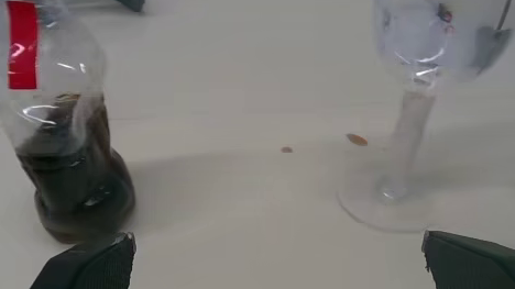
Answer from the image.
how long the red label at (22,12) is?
It's 3.7 centimetres long.
